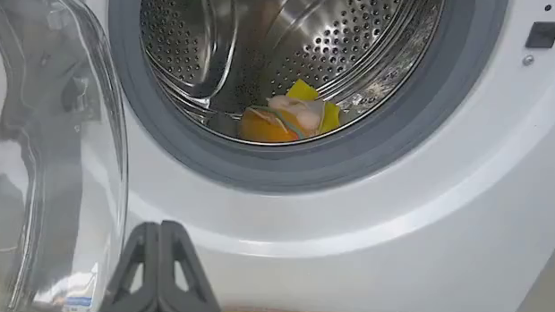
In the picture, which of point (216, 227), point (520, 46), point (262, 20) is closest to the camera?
point (520, 46)

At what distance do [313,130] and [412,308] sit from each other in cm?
27.1

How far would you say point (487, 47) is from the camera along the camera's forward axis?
0.440 meters

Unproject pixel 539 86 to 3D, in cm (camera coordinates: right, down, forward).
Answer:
(23.0, -6.0, 46.5)

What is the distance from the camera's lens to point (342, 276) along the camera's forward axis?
544mm

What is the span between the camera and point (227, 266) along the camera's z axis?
0.524 meters

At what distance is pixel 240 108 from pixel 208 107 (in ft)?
0.199

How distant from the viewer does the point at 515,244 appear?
1.764ft

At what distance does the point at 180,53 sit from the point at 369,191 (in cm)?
45.0

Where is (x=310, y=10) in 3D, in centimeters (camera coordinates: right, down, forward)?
(4.5, -22.8, 75.1)

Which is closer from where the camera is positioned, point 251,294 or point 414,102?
point 414,102

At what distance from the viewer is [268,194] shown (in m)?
0.498

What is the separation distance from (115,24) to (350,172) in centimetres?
27.9

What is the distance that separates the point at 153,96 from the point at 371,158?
0.230 meters

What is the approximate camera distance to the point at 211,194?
49.1cm

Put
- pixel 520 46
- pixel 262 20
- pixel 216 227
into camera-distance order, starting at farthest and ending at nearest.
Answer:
pixel 262 20, pixel 216 227, pixel 520 46

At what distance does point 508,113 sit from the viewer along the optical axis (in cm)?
47.6

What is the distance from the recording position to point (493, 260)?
54.8 centimetres

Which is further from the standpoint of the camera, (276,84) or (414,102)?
(276,84)

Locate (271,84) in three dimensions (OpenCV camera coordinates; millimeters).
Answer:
(-15, -124, 807)

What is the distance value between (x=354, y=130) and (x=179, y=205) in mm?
210

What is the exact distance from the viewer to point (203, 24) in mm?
774

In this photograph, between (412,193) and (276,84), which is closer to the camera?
(412,193)
